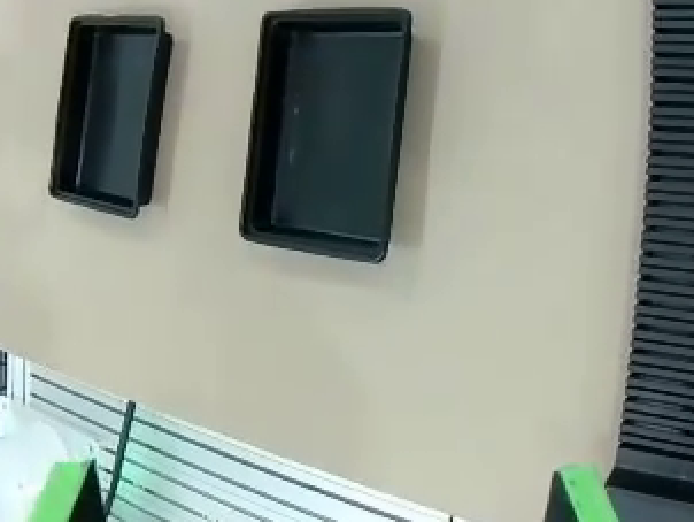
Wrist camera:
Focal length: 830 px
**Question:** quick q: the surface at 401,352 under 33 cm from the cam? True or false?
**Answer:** False.

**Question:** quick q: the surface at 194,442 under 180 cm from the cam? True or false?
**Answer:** True.

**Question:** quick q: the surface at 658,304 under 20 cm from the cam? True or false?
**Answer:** False.

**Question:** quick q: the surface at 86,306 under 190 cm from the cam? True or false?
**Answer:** True.

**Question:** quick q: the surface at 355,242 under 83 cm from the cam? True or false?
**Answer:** True.

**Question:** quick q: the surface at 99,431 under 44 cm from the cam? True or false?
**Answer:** False.

